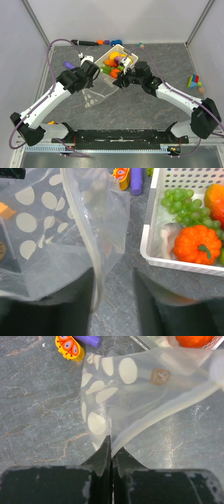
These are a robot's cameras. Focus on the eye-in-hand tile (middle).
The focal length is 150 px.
- Where's the food located at x=221, y=203 relative to the claw, left or right?
- right
- What's the left-right separation from the fingertips to the grapes located at x=185, y=206, in cm? No need to be exact.
- right by 15 centimetres
- Left or right of the claw is the orange pumpkin located at x=197, y=243?
- right
- Teleop check — nudging the hand 30 centimetres forward, would it still be short of the grapes located at x=185, y=206? (Y/N)
- N
